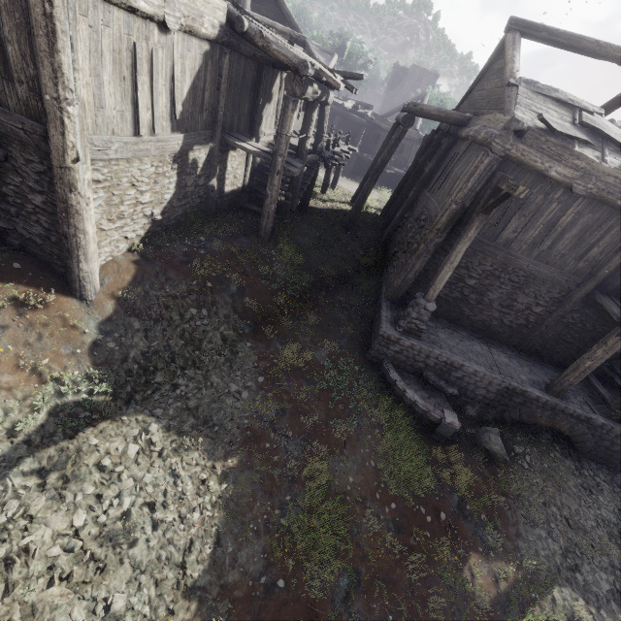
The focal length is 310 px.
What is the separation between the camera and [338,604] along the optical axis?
18.2 feet

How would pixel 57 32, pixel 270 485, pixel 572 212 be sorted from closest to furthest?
pixel 57 32, pixel 270 485, pixel 572 212

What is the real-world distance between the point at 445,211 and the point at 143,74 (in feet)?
26.9

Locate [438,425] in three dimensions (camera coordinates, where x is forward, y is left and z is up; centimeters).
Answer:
(838, -344, -310)

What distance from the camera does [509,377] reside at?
9523 millimetres

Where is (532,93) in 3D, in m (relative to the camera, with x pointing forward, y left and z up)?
(8.95, -6.39, 6.25)

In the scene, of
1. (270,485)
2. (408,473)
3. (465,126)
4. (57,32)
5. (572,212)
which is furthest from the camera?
(465,126)

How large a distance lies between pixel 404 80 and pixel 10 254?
5248cm

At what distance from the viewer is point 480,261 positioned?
9.99 meters

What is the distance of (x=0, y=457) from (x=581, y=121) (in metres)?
15.1

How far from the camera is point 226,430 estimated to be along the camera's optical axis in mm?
7000

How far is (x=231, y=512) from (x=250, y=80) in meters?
12.2

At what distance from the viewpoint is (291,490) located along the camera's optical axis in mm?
6574

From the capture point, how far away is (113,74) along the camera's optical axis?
575 centimetres

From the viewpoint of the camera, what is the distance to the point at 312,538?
6.11 metres

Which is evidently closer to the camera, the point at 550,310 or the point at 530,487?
the point at 530,487

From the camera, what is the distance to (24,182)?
19.1 ft

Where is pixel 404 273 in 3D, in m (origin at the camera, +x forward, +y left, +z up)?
(10.39, -3.13, 1.25)

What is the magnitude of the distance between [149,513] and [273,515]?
2248 millimetres

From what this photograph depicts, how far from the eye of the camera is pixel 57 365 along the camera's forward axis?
616cm

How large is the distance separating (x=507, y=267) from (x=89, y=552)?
40.0 ft

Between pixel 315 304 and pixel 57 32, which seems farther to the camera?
pixel 315 304
